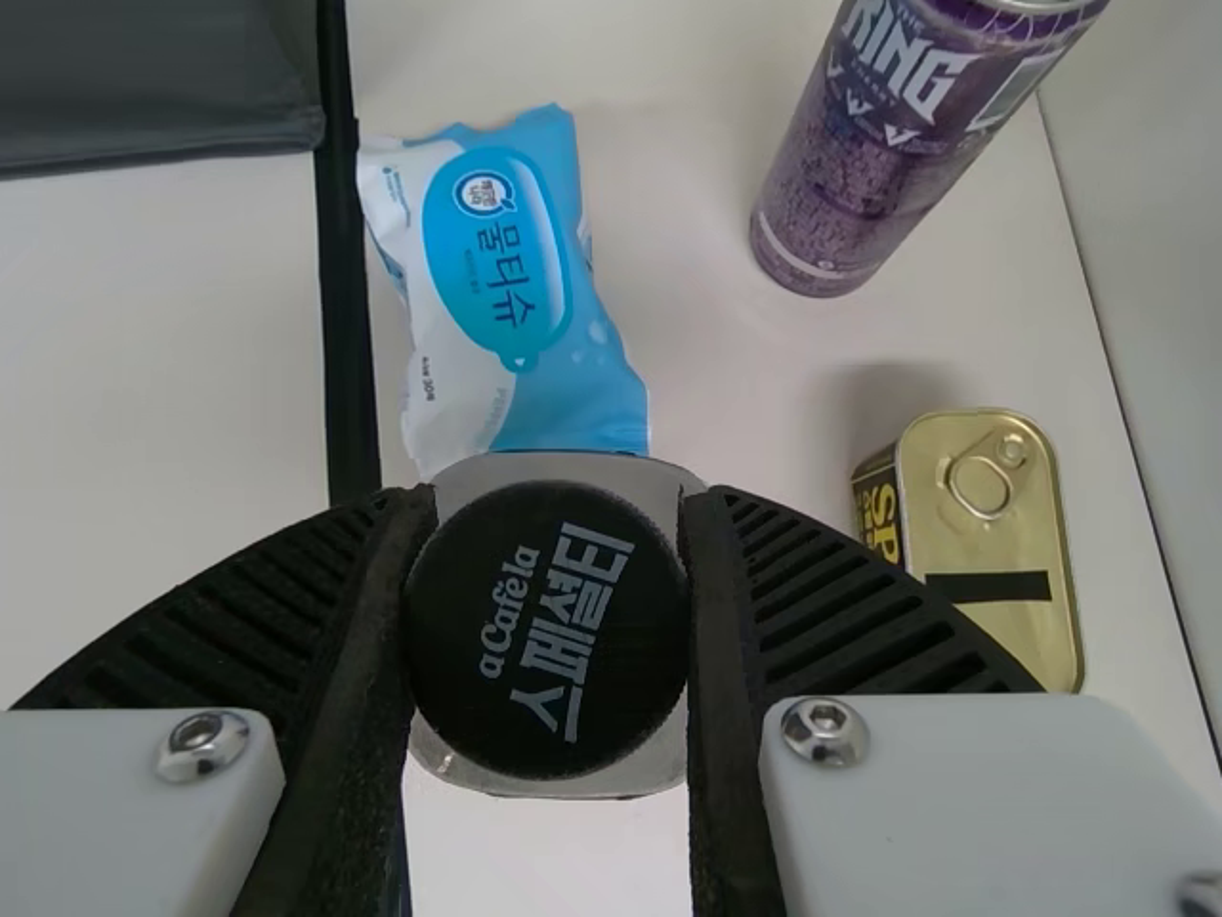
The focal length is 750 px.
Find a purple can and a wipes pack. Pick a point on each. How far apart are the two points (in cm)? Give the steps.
Purple can: at (913, 85), depth ≈ 19.0 cm
Wipes pack: at (472, 211), depth ≈ 25.2 cm
Gap in the image plane ≈ 12.5 cm
Depth gap = 25.2 - 19.0 = 6.2 cm
Total distance = √(gap in the image plane² + depth gap²) = √(12.5² + 6.2²) = 14.0 cm
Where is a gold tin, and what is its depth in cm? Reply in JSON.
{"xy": [957, 501], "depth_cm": 25.1}
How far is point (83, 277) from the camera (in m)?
0.298
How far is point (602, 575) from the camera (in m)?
0.093
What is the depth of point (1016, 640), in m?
0.242
